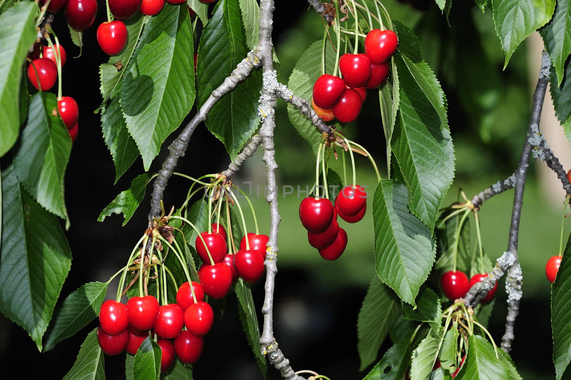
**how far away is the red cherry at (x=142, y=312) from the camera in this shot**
~49.8 cm

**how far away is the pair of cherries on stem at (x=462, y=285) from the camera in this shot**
~64.3 cm

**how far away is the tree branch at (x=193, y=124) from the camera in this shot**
~52.7 cm

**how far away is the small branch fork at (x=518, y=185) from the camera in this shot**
~63.0 cm

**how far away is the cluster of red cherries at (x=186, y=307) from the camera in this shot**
~52.3 cm

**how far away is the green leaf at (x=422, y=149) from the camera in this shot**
~53.4 cm

